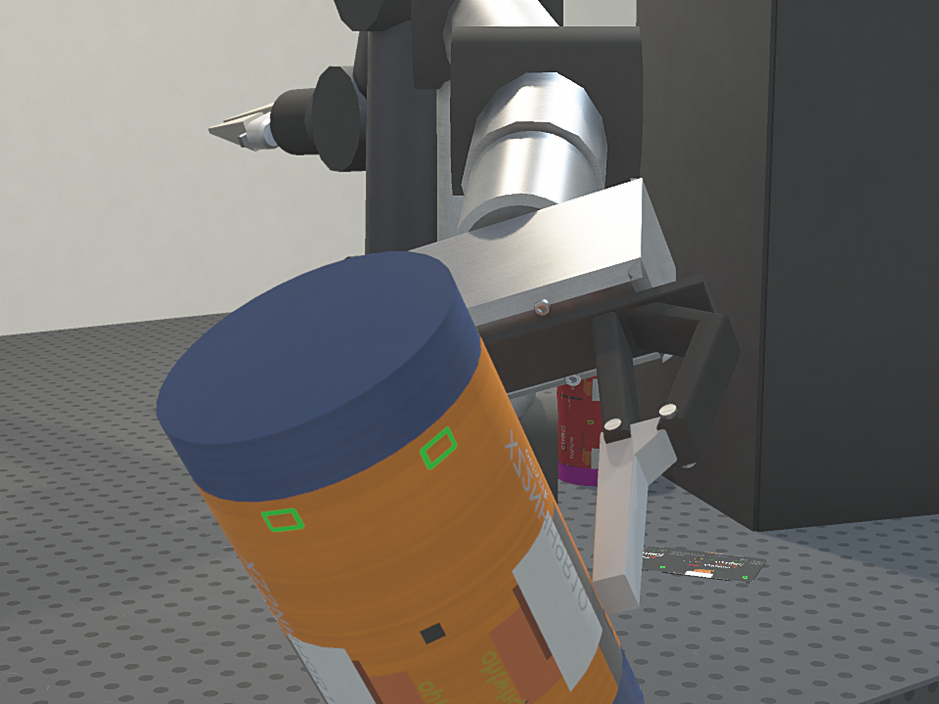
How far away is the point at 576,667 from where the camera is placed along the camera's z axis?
34.3 centimetres

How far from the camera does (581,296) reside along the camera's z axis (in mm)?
459

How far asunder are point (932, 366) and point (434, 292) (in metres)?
0.928

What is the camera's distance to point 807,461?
115.6 cm

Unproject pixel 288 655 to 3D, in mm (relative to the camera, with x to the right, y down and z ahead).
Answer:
(-108, 181, 915)

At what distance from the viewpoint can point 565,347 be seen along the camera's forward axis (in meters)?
0.462

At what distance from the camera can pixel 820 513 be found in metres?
1.168

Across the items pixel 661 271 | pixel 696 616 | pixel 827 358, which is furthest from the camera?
pixel 827 358

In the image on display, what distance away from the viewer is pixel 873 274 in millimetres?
1144

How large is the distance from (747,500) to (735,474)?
1.03 inches

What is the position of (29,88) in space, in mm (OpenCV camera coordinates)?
(-944, -566, 3298)

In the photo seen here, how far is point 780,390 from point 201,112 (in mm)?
2596

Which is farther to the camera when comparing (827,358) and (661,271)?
(827,358)

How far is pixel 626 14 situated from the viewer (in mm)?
4158

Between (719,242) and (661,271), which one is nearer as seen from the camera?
(661,271)

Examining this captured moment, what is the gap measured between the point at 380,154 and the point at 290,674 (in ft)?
1.429

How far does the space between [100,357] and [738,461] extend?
92.9 cm

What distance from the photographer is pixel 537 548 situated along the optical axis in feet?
1.088

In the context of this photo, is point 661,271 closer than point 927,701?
Yes

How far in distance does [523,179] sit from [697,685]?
44.1cm

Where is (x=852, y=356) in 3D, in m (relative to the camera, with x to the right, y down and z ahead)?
(0.287, 0.003, 1.151)

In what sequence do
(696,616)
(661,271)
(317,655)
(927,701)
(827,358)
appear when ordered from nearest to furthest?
(317,655), (661,271), (927,701), (696,616), (827,358)

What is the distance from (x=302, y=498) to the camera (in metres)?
0.303
